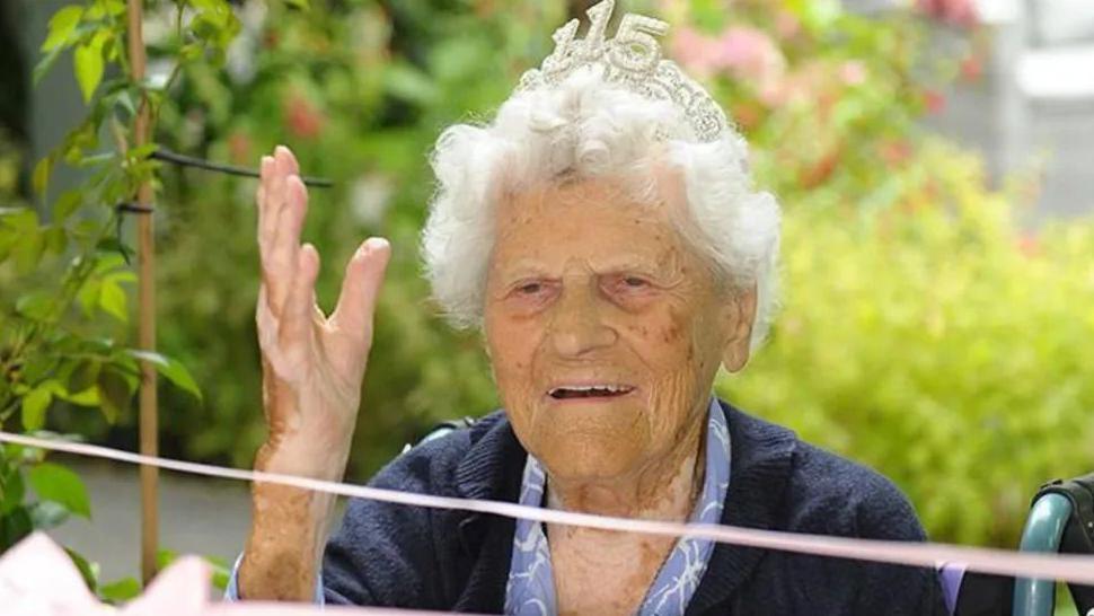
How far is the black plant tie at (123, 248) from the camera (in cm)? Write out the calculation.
Edge pixels: (151, 207), (126, 262)
Physical size ≈ 7.1 cm
Size in the image = √((151 − 126)² + (262 − 207)²) = 60 px
Focal length ≈ 4150 px
Distance = focal length × physical size ÷ size in the image = 4150 × 7.1 ÷ 60 = 491.1 cm
